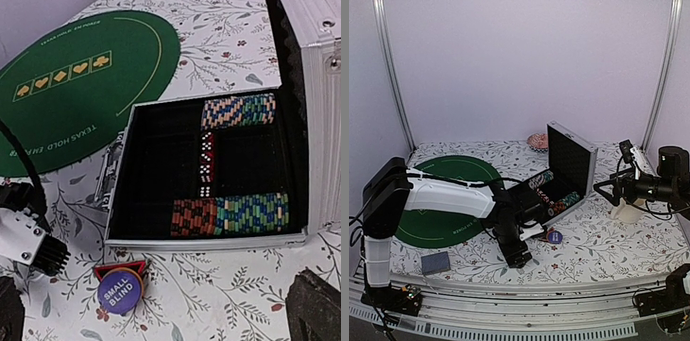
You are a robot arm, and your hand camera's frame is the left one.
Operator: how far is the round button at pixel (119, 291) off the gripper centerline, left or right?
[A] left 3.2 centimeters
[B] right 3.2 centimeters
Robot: [A]
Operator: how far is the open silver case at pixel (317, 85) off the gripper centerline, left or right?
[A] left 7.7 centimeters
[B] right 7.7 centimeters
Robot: [B]
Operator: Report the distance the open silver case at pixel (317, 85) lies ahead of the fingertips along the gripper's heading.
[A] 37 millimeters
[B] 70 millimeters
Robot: [B]
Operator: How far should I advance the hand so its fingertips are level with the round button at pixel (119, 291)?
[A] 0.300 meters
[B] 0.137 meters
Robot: [B]
